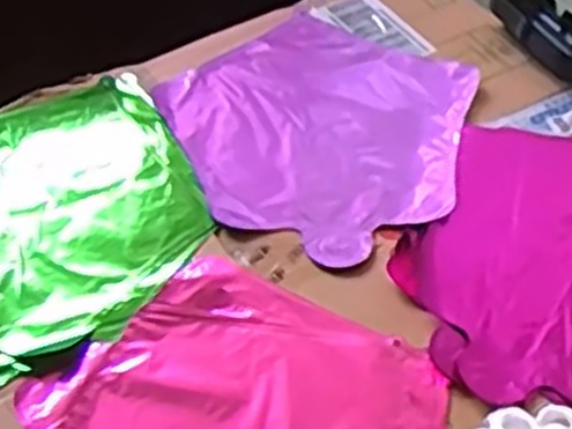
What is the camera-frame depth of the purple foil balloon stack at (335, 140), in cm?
66.9
